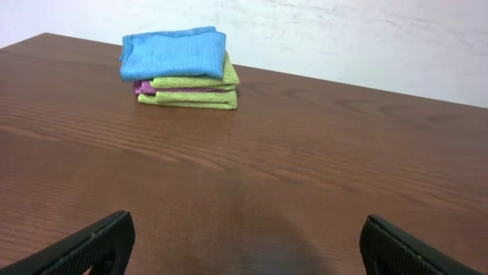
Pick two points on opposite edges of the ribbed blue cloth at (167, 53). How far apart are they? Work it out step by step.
Physical size ≈ 17.0 cm
Opposite edges: (121, 55), (224, 51)
Apparent size = √((224 - 121)² + (55 - 51)²) = 103 px
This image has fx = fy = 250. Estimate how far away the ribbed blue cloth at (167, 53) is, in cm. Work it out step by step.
Distance = focal length · physical size / apparent size = 250 · 17.0 / 103 = 41.3 cm
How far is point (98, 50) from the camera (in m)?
0.57
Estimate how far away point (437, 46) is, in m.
0.56
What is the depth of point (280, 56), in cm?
60.9
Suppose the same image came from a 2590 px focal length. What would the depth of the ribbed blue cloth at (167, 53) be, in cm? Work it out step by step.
Distance = focal length · physical size / apparent size = 2590 · 17.0 / 103 = 427.5 cm
